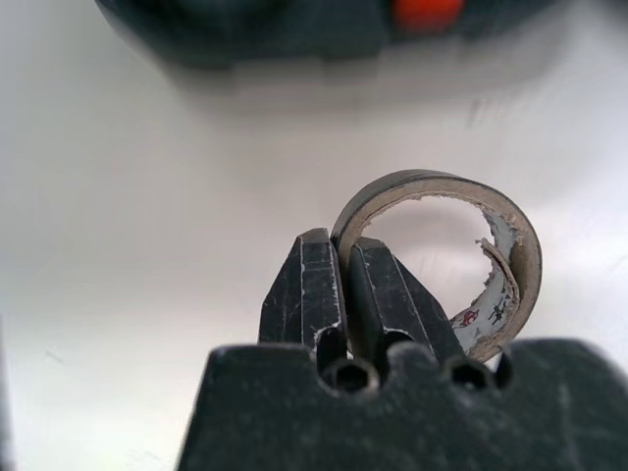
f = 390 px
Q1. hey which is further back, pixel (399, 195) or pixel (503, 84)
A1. Pixel (503, 84).

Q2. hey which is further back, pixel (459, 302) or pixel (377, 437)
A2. Pixel (459, 302).

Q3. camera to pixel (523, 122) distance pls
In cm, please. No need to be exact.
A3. Approx. 13 cm.

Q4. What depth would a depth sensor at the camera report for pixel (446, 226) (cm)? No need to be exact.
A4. Approx. 11 cm.

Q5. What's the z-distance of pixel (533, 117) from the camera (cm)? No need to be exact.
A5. Approx. 13 cm.

